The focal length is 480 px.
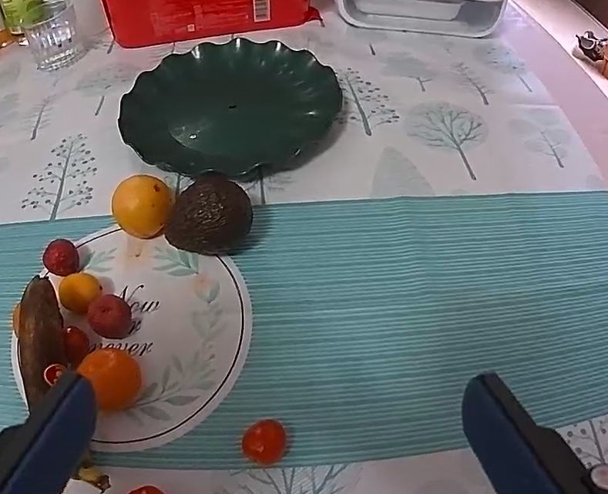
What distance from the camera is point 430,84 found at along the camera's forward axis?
541mm

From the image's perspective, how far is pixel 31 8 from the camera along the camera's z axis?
600 millimetres

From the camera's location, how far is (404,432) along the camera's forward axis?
30.3cm

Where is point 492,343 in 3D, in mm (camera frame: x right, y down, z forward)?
(147, 75, 342)

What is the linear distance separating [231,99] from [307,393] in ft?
1.109

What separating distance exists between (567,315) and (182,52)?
0.561 m

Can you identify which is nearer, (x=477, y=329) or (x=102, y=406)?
(x=102, y=406)

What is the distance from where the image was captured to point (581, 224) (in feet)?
1.357

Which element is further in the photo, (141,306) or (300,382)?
(141,306)

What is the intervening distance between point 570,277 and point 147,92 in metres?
0.488

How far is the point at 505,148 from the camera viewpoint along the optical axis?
475 millimetres

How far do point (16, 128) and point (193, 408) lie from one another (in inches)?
17.10

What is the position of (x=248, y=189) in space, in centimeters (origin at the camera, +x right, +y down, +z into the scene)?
(-5.2, -5.4, 43.6)

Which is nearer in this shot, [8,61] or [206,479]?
[206,479]

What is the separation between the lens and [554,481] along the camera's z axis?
0.233 ft

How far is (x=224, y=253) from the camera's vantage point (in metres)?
0.392

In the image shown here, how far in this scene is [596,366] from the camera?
32.5 centimetres
